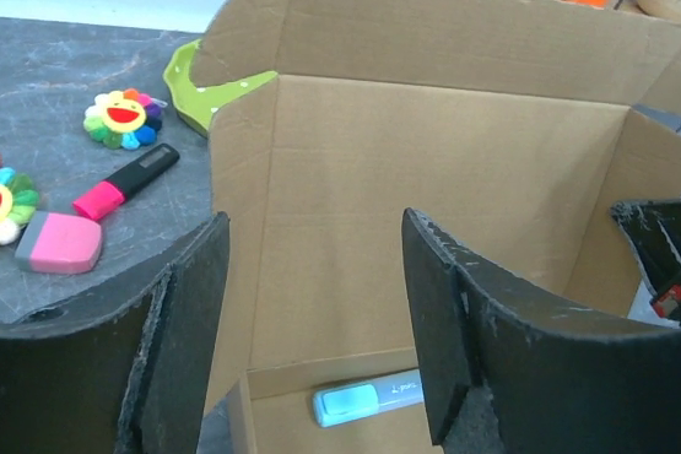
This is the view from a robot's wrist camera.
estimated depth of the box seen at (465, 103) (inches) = 10.9
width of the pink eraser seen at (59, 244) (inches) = 2.1
